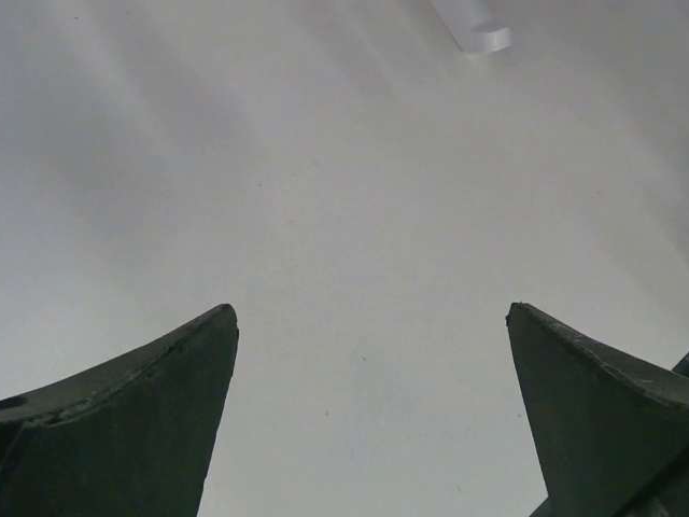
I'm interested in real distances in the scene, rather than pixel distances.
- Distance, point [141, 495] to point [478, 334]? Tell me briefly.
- I get 243 mm.
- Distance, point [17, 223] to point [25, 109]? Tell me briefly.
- I get 69 mm.
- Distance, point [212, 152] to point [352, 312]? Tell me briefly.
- I get 132 mm.
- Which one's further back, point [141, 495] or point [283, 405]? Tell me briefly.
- Point [283, 405] sits farther back.
